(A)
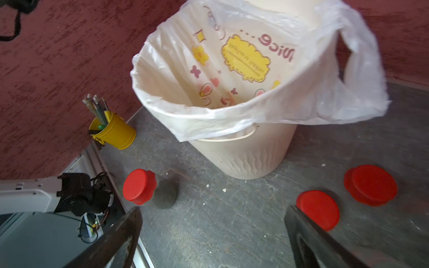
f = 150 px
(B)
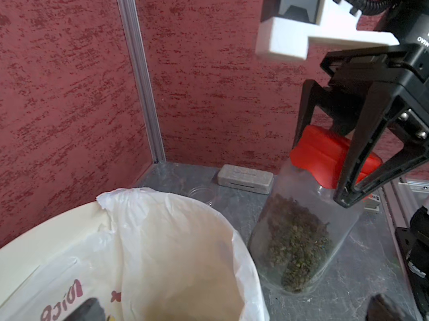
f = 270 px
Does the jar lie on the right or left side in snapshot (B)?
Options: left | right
right
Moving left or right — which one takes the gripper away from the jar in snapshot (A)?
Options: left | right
right
